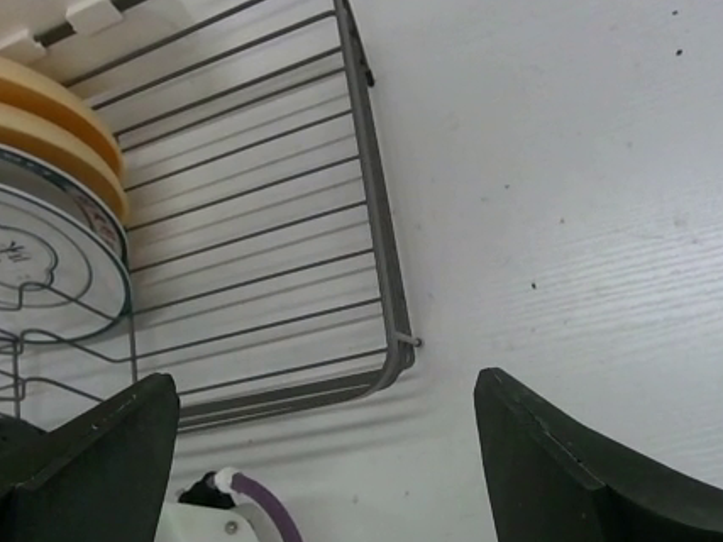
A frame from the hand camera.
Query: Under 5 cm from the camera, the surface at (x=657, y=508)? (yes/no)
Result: no
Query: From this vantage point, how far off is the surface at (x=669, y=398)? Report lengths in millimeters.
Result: 346
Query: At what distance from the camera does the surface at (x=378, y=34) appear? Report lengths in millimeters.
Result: 447
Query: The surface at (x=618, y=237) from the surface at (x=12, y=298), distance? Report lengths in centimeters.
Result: 39.1
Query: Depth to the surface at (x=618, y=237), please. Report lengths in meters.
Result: 0.370
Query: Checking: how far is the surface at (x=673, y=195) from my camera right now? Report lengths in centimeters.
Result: 36.4
